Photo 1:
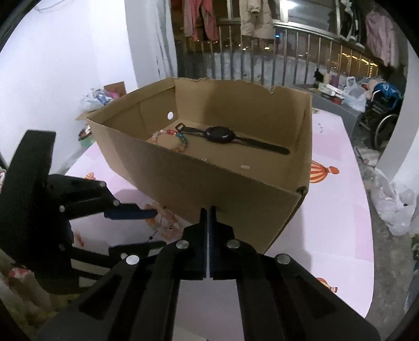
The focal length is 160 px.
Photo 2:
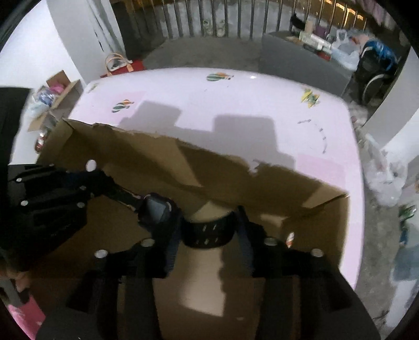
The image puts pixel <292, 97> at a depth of 275 mm.
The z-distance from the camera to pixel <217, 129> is 253 mm.
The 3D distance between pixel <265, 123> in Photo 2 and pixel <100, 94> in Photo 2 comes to 447 mm.
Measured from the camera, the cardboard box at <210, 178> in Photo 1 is 107 mm away.
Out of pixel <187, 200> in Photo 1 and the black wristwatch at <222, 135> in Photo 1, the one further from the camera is the black wristwatch at <222, 135> in Photo 1.
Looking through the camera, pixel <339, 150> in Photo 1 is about 263 mm away.
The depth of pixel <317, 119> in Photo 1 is 360 mm.
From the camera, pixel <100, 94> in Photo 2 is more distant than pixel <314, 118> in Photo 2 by 100 mm.
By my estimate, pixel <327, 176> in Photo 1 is 217 mm from the camera.
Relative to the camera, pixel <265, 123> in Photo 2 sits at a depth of 252 mm.
